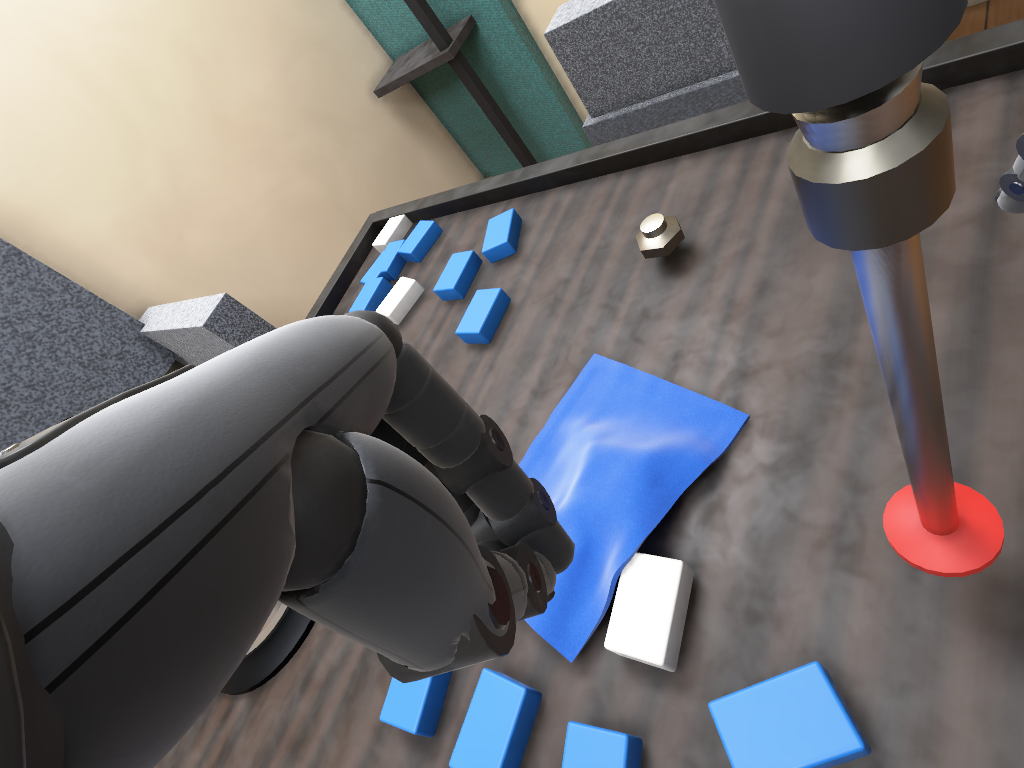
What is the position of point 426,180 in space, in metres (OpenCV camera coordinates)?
(-0.352, -0.837, 2.317)

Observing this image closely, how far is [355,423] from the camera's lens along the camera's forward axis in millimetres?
102

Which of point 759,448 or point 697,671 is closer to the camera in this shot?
point 697,671

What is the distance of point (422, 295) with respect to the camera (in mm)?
960

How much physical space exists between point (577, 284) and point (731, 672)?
1.570ft

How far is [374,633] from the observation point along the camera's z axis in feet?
0.308

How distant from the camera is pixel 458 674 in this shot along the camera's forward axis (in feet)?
1.737

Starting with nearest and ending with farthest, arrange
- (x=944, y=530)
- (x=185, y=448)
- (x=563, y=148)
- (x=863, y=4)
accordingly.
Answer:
(x=185, y=448) < (x=863, y=4) < (x=944, y=530) < (x=563, y=148)

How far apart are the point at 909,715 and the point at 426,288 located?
32.29 inches

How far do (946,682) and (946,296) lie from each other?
0.292m

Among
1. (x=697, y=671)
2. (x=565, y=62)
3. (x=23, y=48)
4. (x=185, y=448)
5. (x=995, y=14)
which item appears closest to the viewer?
(x=185, y=448)

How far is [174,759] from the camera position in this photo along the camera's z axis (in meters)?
0.695

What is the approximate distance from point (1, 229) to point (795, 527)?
1.793 m

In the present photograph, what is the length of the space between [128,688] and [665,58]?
1.341m

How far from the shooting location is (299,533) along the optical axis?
0.079 meters

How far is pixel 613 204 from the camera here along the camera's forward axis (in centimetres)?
78.4

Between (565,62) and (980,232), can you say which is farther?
(565,62)

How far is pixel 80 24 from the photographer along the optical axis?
57.62 inches

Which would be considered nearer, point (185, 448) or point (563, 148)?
point (185, 448)

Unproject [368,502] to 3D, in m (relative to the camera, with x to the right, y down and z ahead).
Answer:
(-0.022, 0.018, 0.086)

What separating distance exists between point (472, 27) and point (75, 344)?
5.014 ft

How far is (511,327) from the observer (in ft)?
2.521

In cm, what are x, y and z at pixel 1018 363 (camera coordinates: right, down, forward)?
(36.2, -1.5, 40.3)
